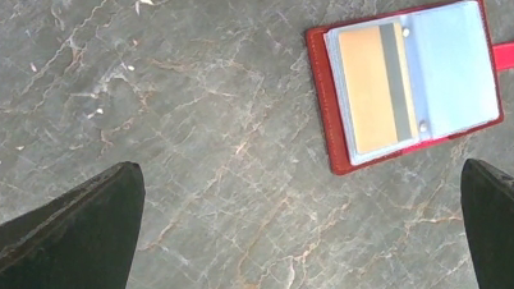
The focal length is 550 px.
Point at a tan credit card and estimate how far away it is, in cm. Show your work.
Pixel: (371, 45)
Endpoints: (368, 27), (387, 146)
Size in the image = √((387 − 368)² + (146 − 27)²) = 121 px
Physical size ≈ 8.6 cm
Distance from the camera = focal length × physical size ÷ size in the image = 550 × 8.6 ÷ 121 = 39.1 cm
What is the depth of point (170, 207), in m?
0.346
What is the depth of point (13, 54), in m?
0.309
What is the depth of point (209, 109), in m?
0.355
